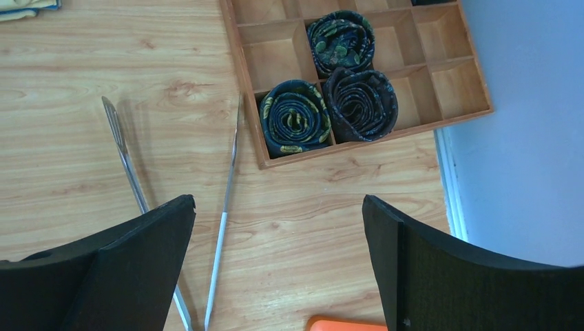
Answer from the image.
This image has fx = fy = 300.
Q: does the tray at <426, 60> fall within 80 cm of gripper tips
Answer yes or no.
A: yes
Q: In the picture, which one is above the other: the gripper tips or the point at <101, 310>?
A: the gripper tips
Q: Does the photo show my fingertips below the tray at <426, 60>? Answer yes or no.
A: yes
